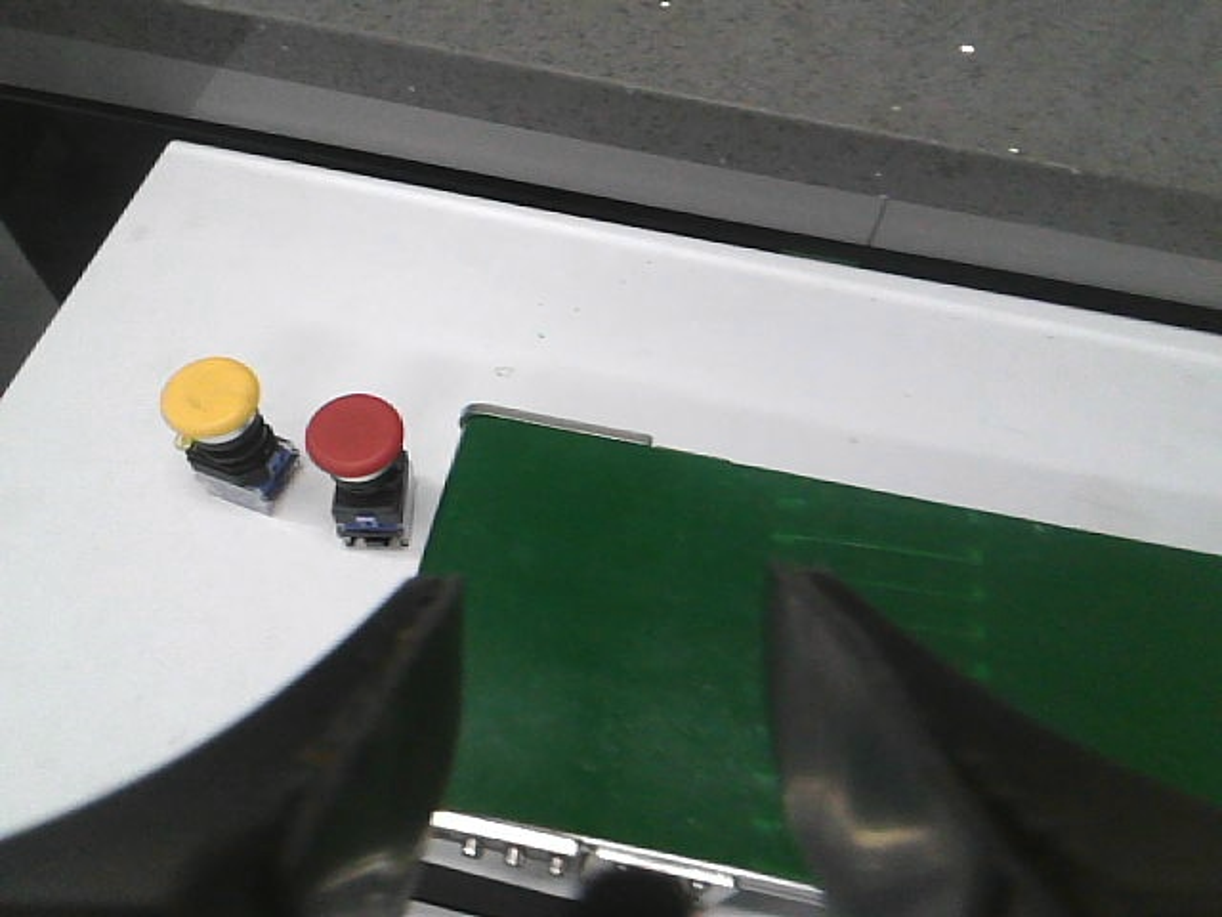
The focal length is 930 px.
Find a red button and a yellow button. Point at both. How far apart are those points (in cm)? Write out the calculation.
Red button: at (354, 434), depth ~ 37.3 cm
Yellow button: at (210, 400), depth ~ 37.9 cm
Gap across the image ~ 6.0 cm
Depth gap = 37.9 - 37.3 = 0.6 cm
Distance = sqrt(gap across the image**2 + depth gap**2) = sqrt(6.0**2 + 0.6**2) = 6.0 cm
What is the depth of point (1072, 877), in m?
0.06
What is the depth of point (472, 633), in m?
0.34
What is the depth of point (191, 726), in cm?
38.1
